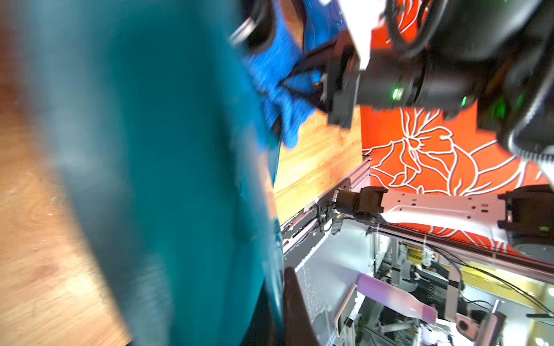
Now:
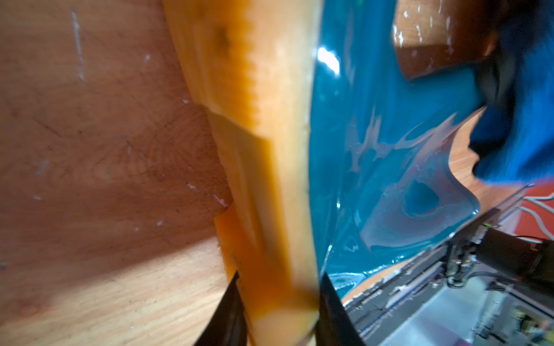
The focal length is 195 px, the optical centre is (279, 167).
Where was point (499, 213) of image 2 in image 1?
[349, 180]
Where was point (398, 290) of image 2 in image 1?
[287, 241]
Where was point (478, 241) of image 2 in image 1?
[335, 200]
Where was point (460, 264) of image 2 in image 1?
[325, 216]
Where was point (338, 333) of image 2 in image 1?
on the gripper
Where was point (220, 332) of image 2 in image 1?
on the gripper
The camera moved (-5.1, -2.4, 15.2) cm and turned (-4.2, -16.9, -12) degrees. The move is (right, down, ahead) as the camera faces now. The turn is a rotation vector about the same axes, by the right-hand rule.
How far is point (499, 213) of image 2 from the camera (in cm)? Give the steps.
Match in image 1: (349, 180)
Lens distortion: small
With the camera's turn undone = (349, 180) rotated by (4.2, 16.9, 12) degrees = (419, 190)
Parallax in x = 419 - 499 = -80 px
Pixels from centre = 419 - 279 = 140 px
Depth = (focal length * move right - pixels from centre * move ahead) / parallax = (195 * (-5.1) - 140 * 15.2) / (-80) = (-994.5 - 2128) / (-80) = -3122.5 / (-80) = 39.0 cm
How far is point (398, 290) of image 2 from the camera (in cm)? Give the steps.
Match in image 1: (287, 241)
Lens distortion: small, but non-square pixels can throw off triangulation
Depth: about 26.6 cm
